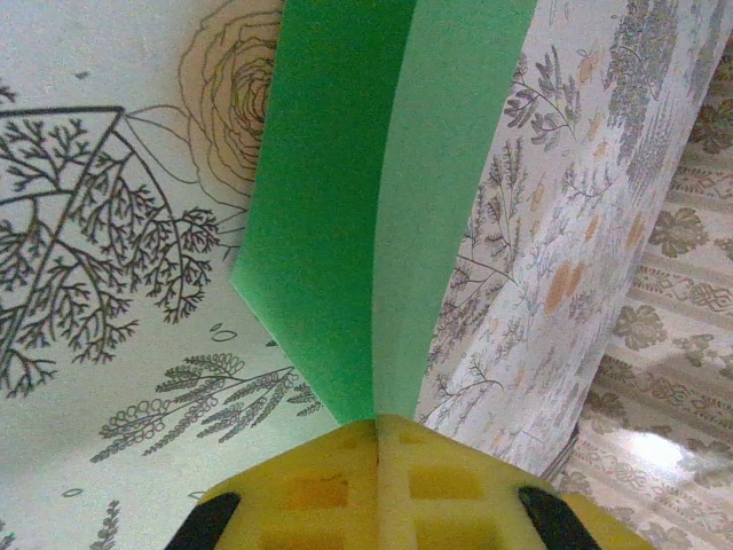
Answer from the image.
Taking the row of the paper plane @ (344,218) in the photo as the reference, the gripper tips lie below it.
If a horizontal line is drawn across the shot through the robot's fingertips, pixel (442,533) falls below it.
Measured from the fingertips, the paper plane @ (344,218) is 1.8 in away.
